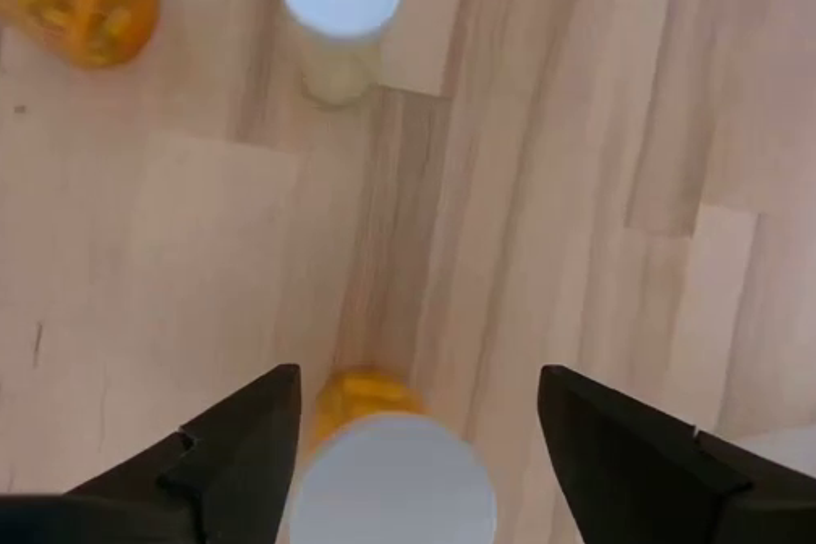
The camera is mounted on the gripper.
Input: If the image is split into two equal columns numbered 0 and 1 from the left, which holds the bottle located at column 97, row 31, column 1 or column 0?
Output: Column 0.
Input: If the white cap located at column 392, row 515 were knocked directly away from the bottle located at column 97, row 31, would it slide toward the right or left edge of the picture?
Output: Right.
